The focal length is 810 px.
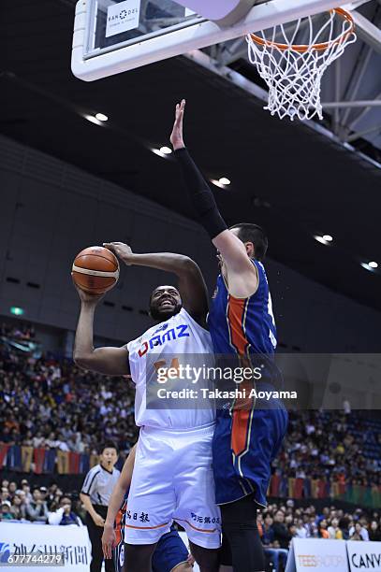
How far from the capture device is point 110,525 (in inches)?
178

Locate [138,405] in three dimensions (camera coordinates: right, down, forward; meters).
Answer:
(-0.26, 0.59, 4.04)

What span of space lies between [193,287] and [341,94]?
1390cm

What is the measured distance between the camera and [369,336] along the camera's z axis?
33.1 m

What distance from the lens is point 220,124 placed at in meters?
18.0

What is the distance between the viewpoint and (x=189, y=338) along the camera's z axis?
13.1 feet

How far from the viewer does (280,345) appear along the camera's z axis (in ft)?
98.2

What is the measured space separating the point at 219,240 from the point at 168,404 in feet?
2.85

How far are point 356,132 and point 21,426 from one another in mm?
10249

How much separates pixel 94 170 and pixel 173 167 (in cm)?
350

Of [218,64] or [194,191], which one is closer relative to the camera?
[194,191]

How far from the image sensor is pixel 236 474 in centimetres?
352

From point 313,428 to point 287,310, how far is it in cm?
448

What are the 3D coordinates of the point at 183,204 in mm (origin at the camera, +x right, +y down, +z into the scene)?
(-233, -2544, 25219)

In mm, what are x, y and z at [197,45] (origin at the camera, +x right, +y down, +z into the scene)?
(51, -1648, 5551)

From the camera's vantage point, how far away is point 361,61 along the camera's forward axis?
16047 mm

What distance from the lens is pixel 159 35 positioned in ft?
19.5

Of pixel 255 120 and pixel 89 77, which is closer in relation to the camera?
pixel 89 77

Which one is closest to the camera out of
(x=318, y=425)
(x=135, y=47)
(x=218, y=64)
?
(x=135, y=47)

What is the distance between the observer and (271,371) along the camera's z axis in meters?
3.75

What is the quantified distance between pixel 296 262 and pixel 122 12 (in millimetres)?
21699

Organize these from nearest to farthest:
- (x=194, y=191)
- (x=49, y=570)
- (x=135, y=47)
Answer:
(x=194, y=191)
(x=135, y=47)
(x=49, y=570)

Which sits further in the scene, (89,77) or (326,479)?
(326,479)
